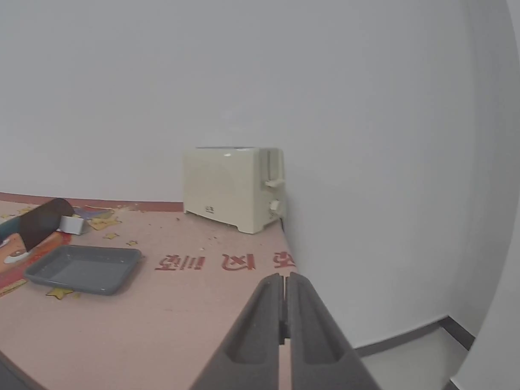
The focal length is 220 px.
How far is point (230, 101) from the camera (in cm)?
60.8
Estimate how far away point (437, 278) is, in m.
0.810
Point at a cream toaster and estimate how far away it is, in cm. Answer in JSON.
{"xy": [231, 188], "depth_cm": 41.9}
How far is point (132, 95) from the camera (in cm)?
55.6
